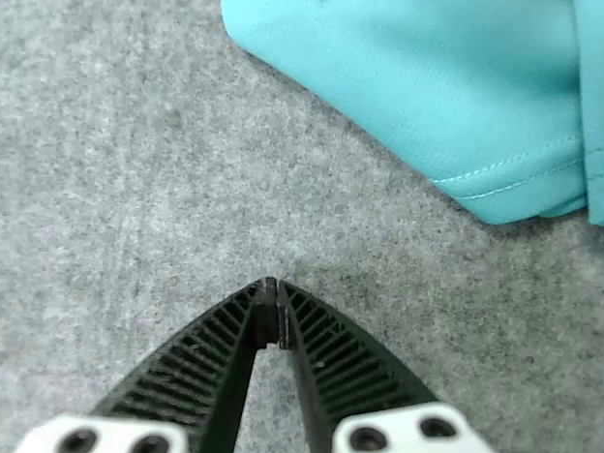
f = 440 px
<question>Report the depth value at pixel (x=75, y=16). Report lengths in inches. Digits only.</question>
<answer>6.7</answer>
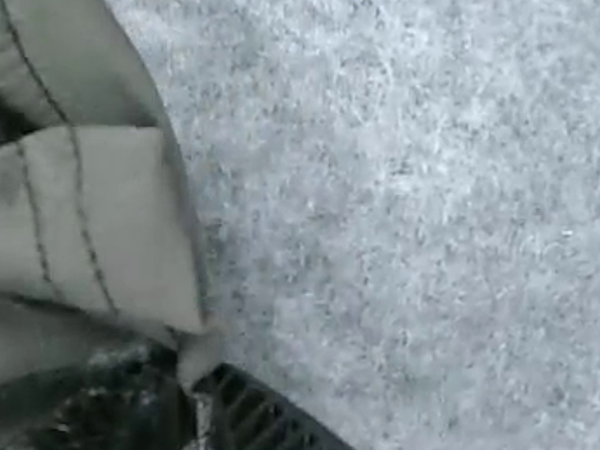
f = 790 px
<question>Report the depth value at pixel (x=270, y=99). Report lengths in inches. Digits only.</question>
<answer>6.3</answer>
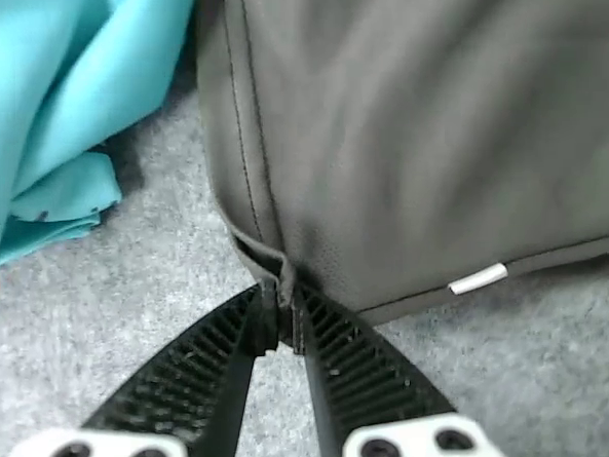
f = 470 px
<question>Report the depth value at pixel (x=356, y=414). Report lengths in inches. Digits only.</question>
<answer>3.2</answer>
